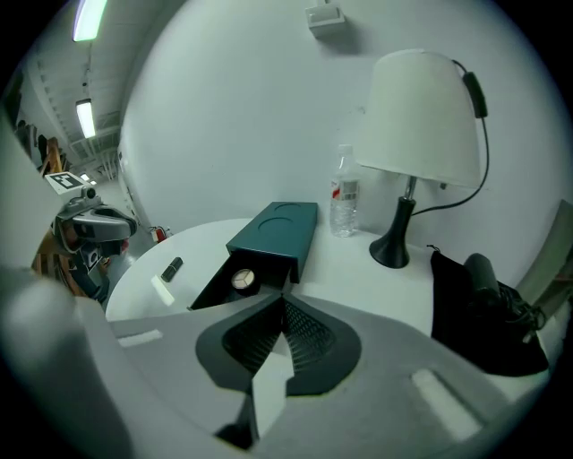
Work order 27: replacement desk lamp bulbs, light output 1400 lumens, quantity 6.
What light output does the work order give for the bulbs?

1400 lumens

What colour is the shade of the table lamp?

The lampshade is white.

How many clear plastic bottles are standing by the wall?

One

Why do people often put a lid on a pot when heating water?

A lid keeps the heat in, so the water boils sooner.

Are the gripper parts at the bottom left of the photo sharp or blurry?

The parts at the bottom left are blurry.

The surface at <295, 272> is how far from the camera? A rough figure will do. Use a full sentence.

The surface at <295, 272> is at a depth of 225 mm.

